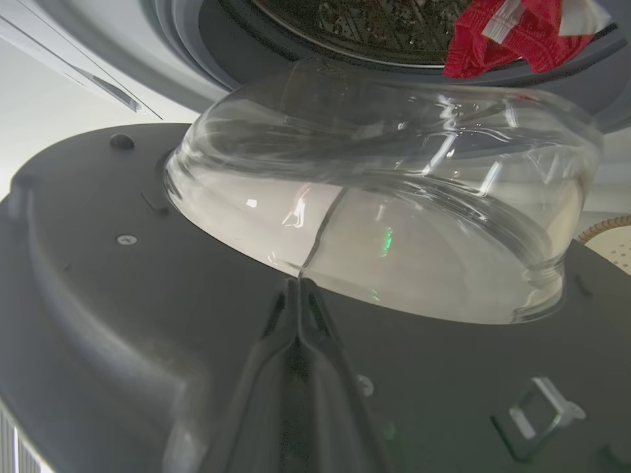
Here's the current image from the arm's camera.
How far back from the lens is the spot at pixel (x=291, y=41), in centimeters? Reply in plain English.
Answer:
Seen from the camera, the spot at pixel (x=291, y=41) lies at a depth of 31 centimeters.
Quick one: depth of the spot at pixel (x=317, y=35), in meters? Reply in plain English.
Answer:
In this image, the depth of the spot at pixel (x=317, y=35) is roughly 0.33 meters.
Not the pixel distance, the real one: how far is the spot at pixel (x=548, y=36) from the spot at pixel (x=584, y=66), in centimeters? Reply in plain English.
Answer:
The actual distance between the spot at pixel (x=548, y=36) and the spot at pixel (x=584, y=66) is close to 4 centimeters.
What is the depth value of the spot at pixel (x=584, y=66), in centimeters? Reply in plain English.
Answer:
The spot at pixel (x=584, y=66) is at a depth of 26 centimeters.
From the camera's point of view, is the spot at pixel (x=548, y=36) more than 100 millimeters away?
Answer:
yes
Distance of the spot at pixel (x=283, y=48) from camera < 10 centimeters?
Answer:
no
